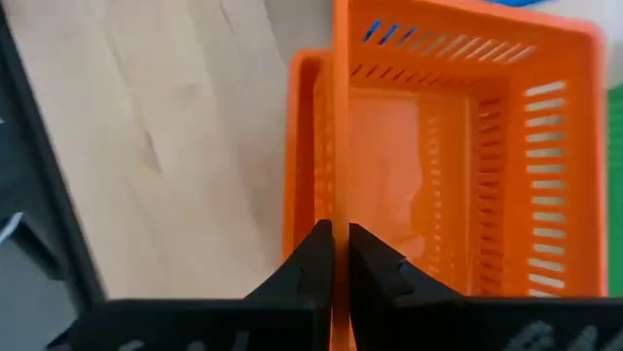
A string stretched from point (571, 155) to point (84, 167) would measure 25.8 cm.
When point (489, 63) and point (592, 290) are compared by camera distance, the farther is point (489, 63).
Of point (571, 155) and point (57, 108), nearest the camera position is point (571, 155).
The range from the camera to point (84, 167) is 18.9 cm.
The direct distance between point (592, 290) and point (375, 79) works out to 13.4 cm.
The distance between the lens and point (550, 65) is 14.5 cm.
